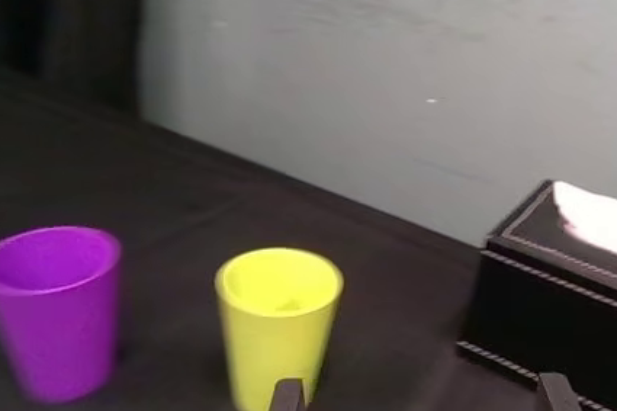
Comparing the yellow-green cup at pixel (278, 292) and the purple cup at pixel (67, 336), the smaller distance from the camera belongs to the purple cup.
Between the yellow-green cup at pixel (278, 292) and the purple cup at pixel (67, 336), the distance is 11.1cm.
